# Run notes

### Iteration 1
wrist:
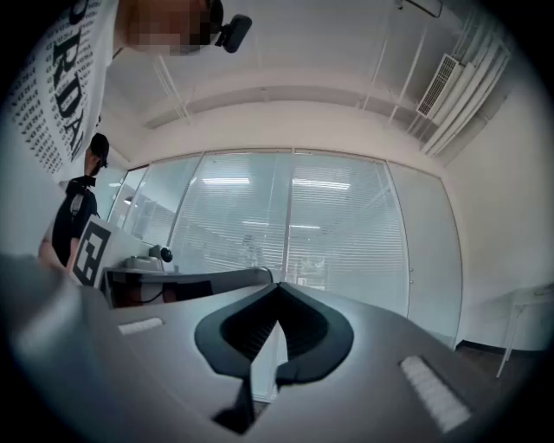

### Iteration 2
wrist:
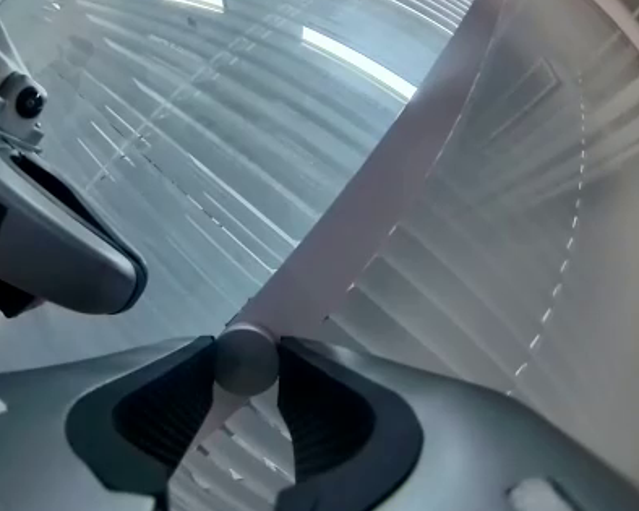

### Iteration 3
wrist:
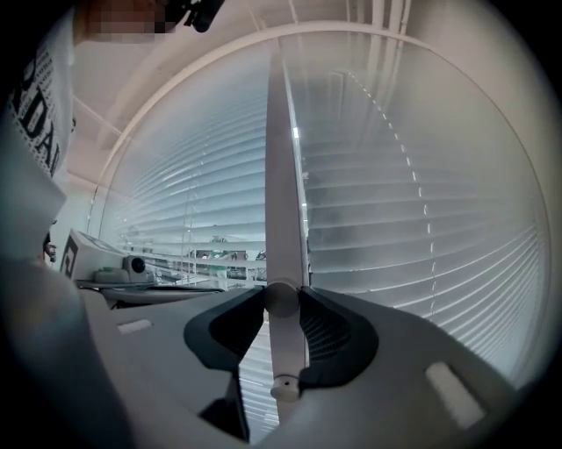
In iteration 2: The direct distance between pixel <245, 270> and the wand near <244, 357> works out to 60mm.
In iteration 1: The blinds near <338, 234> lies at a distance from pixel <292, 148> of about 835mm.
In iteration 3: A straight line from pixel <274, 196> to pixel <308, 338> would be 122mm long.
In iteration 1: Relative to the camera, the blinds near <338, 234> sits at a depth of 880mm.
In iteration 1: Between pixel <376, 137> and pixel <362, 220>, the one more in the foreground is pixel <362, 220>.
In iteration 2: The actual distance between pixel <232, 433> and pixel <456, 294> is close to 163mm.
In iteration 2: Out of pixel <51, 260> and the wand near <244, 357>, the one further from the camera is the wand near <244, 357>.
